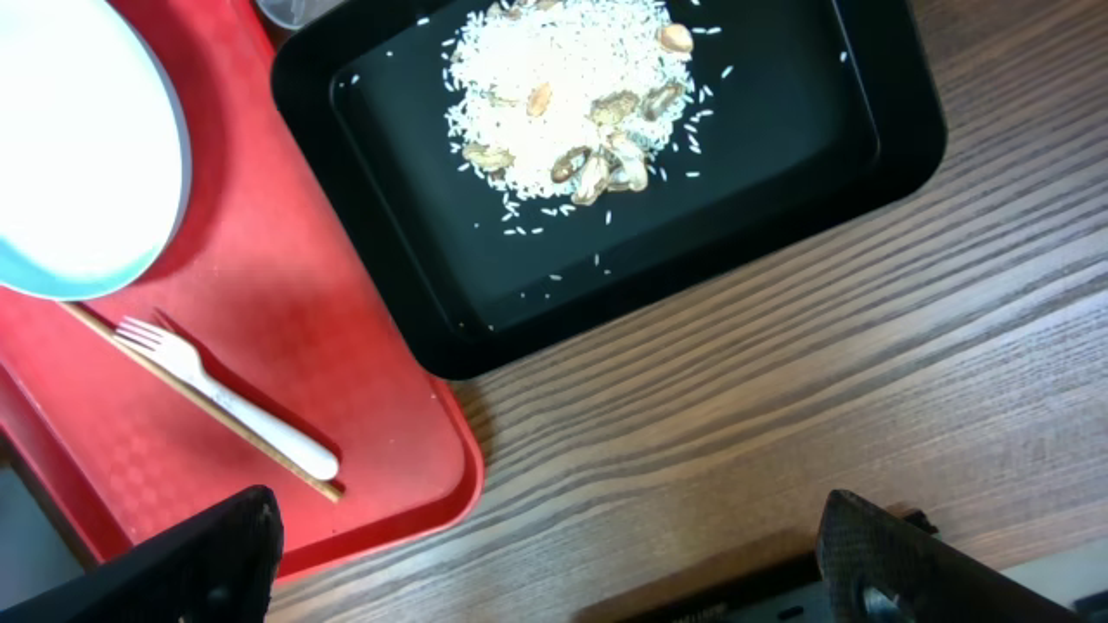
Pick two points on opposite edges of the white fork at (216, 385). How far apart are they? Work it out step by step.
Physical size ≈ 16.5 cm
Edges: (123, 320), (337, 469)
Size in the image = sqrt((337 - 123)^2 + (469 - 320)^2) = 261 px
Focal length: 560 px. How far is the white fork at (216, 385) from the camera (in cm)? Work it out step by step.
Distance = focal length * physical size / size in the image = 560 * 16.5 / 261 = 35.4 cm
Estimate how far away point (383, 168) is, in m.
0.308
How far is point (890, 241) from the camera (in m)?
0.292
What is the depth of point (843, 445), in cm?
32.5
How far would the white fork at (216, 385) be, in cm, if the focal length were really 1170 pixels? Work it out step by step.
Distance = focal length * physical size / size in the image = 1170 * 16.5 / 261 = 74.0 cm
